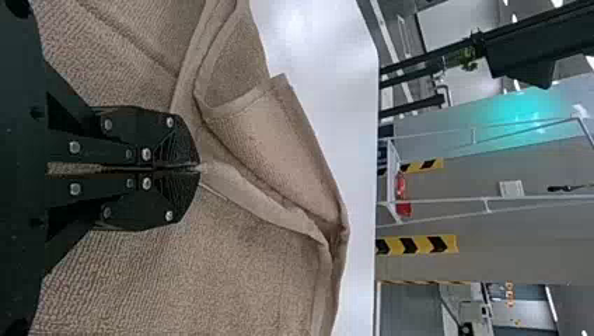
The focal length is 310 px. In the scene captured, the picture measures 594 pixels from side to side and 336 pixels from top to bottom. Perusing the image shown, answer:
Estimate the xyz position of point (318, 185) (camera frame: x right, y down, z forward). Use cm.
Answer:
(1.7, 1.8, 29.8)

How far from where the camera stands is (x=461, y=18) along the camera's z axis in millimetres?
9164

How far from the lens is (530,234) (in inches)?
68.41

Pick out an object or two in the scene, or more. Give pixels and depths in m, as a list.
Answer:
- towel [266, 279]: 0.271 m

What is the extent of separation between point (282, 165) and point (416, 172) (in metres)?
2.298

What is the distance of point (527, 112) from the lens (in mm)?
2188

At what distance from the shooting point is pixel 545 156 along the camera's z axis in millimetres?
1952

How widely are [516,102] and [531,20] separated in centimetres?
78.0

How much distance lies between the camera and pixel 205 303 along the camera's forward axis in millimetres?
213

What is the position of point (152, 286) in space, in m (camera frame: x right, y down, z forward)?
(-0.090, 0.072, 0.181)

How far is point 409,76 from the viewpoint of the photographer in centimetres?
230.0

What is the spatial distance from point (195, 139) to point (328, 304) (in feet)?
0.732

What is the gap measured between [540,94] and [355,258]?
2.524 metres

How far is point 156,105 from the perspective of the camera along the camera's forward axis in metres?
0.205

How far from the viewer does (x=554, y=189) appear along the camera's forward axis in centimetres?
177.6

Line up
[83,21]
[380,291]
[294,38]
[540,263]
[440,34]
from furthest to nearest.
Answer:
[440,34]
[380,291]
[540,263]
[294,38]
[83,21]

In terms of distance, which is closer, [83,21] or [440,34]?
[83,21]

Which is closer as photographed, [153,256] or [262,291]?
[153,256]
